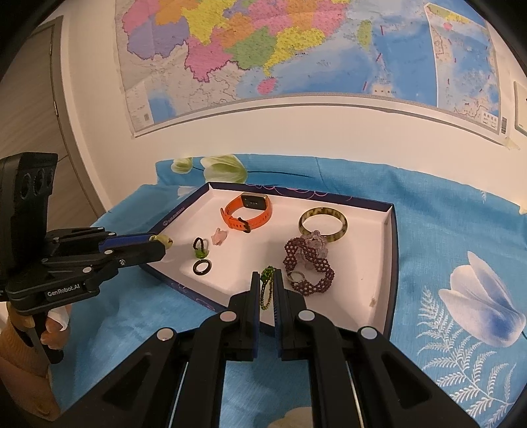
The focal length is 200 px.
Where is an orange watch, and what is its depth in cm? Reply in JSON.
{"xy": [255, 201], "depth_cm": 29.2}
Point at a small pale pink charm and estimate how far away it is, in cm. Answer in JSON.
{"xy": [220, 235], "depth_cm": 25.7}
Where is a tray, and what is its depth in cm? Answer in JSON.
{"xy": [363, 259], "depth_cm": 19.9}
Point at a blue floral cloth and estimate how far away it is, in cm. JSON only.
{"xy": [436, 210], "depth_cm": 23.5}
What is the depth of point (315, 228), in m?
0.249
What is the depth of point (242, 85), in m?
0.297
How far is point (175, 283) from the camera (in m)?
0.182
